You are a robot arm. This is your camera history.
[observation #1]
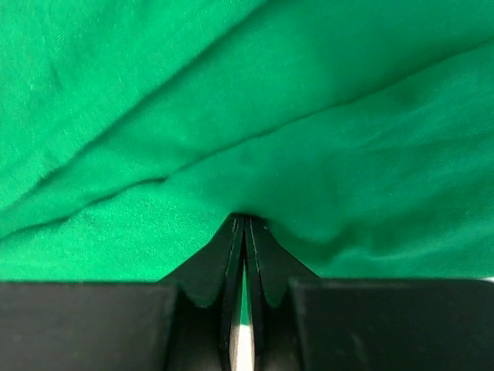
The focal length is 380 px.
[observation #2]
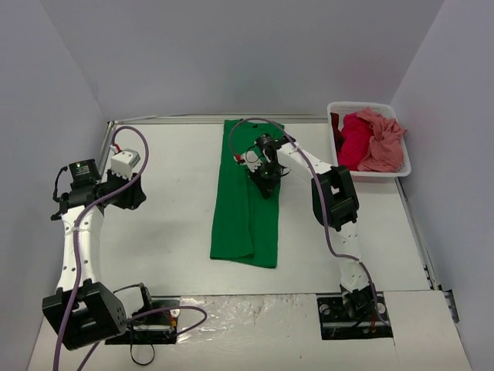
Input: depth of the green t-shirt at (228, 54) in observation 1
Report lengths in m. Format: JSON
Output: {"answer_m": 0.122}
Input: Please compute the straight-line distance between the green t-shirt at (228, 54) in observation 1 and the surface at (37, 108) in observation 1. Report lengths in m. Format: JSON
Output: {"answer_m": 0.078}
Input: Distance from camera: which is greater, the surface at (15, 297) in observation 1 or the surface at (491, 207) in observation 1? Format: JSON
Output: {"answer": "surface at (491, 207) in observation 1"}
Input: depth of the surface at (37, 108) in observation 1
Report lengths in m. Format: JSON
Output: {"answer_m": 0.141}
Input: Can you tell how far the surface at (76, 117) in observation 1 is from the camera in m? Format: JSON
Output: {"answer_m": 0.139}
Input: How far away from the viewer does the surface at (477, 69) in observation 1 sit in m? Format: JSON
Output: {"answer_m": 0.110}
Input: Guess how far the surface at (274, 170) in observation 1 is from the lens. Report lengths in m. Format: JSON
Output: {"answer_m": 0.135}
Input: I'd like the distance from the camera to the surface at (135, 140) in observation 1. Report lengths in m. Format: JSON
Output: {"answer_m": 0.140}
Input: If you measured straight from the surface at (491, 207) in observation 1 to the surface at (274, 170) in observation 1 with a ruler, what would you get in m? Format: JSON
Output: {"answer_m": 0.077}
